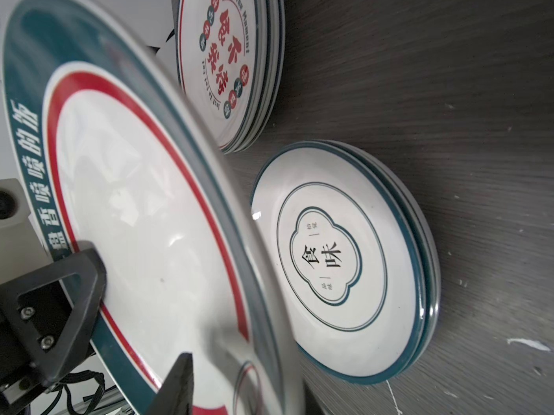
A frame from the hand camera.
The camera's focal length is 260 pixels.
Project the fingertip-to-white plate at pixel (x=324, y=208) vector onto the approach axis: how long is it? [centimetres]

12.4 centimeters

The white plate at pixel (x=324, y=208) sits on which side of the fingers, left or right?

right

